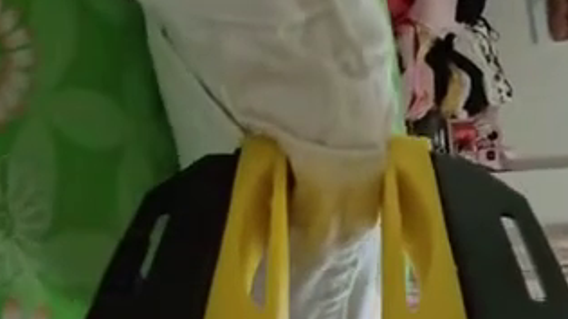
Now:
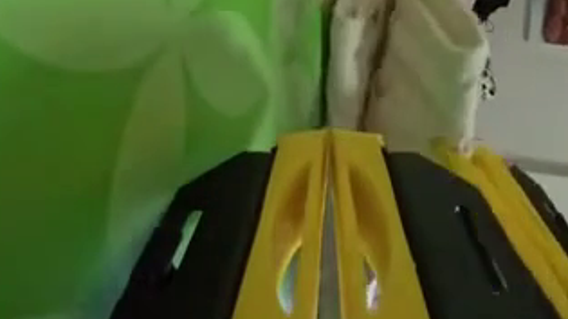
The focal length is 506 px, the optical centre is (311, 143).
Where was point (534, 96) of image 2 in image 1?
[556, 94]
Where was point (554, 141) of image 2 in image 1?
out of view
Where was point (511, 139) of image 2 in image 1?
[543, 139]
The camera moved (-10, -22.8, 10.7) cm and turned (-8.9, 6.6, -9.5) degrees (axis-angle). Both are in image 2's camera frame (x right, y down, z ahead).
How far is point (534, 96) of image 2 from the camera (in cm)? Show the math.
Same point in image 1: (556, 94)
Lens distortion: too large to triangulate
Depth ≈ 262.1 cm
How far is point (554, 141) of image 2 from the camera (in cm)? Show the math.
Same point in image 1: out of view, so can't triangulate
Depth ≈ 260.7 cm
